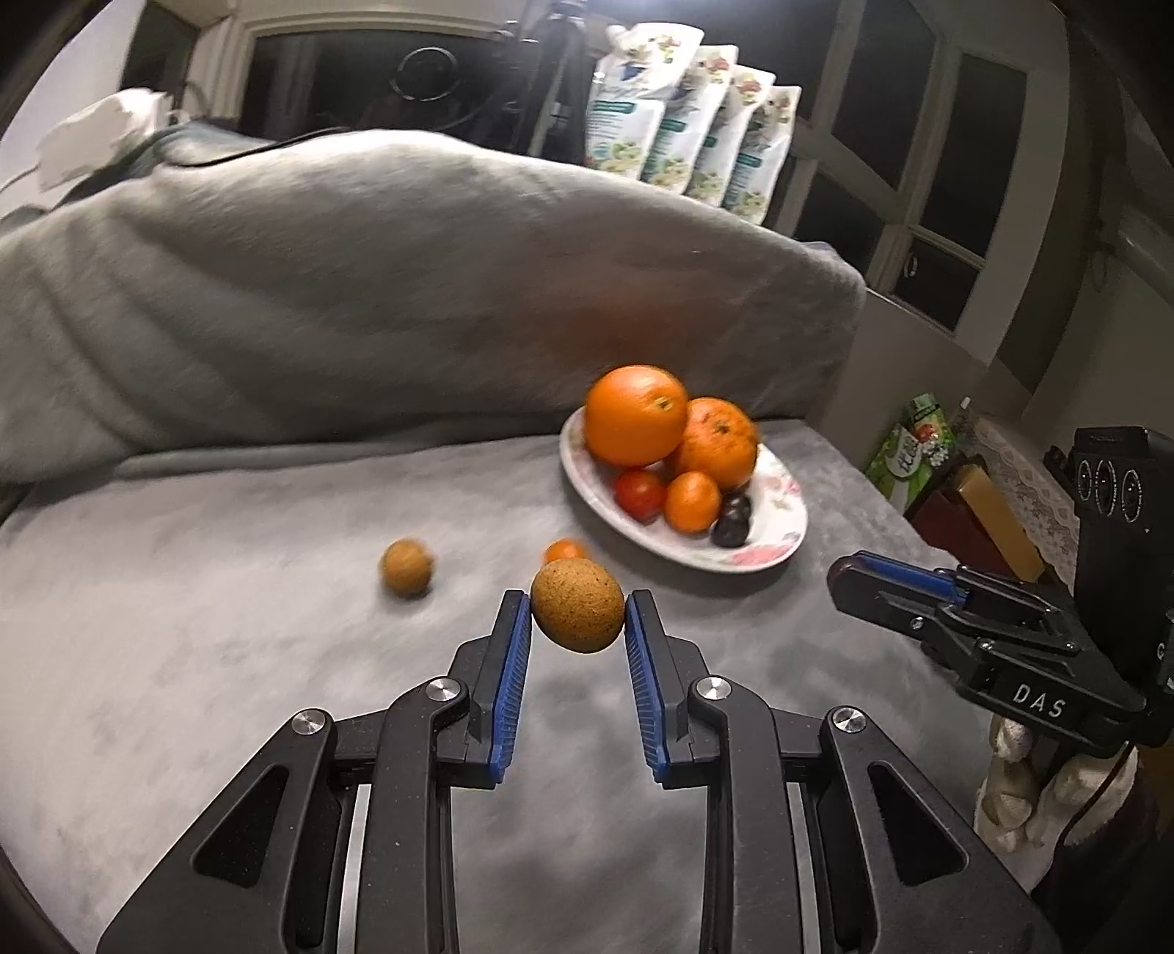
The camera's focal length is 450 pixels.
[INFO] width of the tiny orange fruit located at <695, 498>: 0.034 meters
[INFO] the flowered plate depth: 0.296 meters
